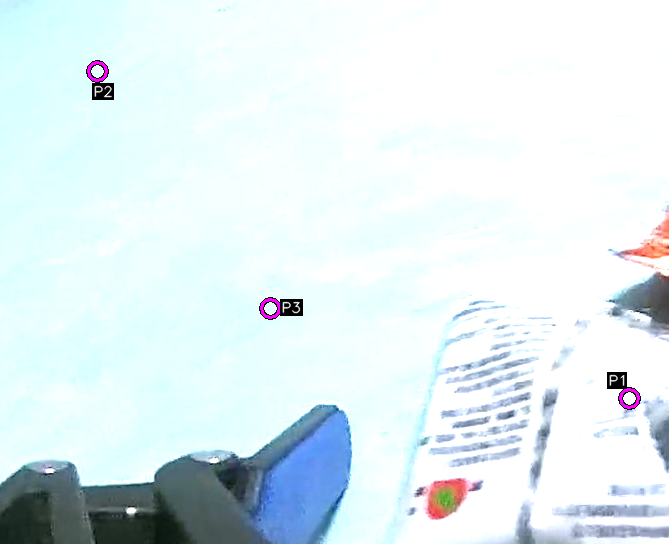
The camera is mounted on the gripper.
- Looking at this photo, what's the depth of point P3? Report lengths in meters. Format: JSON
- {"estimate_m": 0.215}
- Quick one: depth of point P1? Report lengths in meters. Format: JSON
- {"estimate_m": 0.133}
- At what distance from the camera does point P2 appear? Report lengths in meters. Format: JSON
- {"estimate_m": 0.374}
